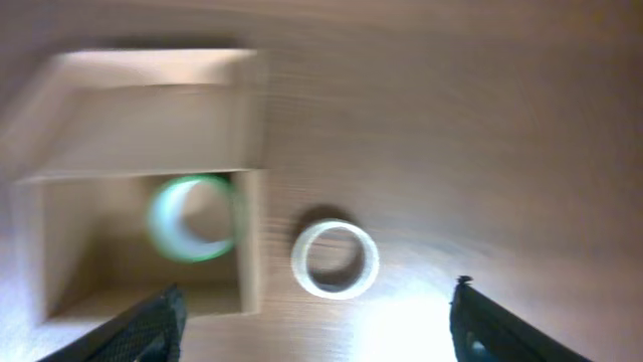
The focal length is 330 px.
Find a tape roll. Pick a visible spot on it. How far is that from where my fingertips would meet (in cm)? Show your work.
Where the fingertips would meet: at (317, 299), depth ≈ 9.5 cm
Tape roll: at (345, 291), depth ≈ 39.7 cm
Ahead = object depth − fingertip depth = 39.7 − 9.5 = 30.2 cm
Right of the fingertips ≈ 3.3 cm
Down from the fingertips ≈ 10.0 cm
Total distance = √(ahead² + right² + down²) = √(30.2² + 3.3² + 10.0²) = 32.0 cm
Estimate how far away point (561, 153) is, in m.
0.42
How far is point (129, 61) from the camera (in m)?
0.35
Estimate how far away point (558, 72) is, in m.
0.41
